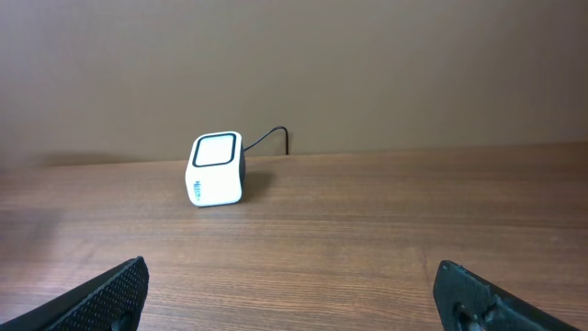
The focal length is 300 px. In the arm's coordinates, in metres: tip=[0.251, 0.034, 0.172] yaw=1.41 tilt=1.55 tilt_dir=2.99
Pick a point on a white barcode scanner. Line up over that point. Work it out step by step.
White barcode scanner: pixel (215, 170)
Where the gripper would land: below the image
Error right in the image ≈ -0.141 m
Error up in the image ≈ 0.358 m
Image right, in the arm's axes = (cos(yaw), sin(yaw)) = (cos(1.41), sin(1.41)) = (0.160, 0.987)
Image up, in the arm's axes = (-sin(yaw), cos(yaw)) = (-0.987, 0.160)
Move = error right · image right + error up · image up = -0.141 · (0.160, 0.987) + 0.358 · (-0.987, 0.160) = (-0.376, -0.082) m
Target = tip + move = (0.251, 0.034) + (-0.376, -0.082) = (-0.125, -0.048) m
Length of the move = √((-0.376)² + (-0.082)²) = 0.385 m
Lined up to begin with (within 0.02 m)? 0.385 ≥ 0.02, so no
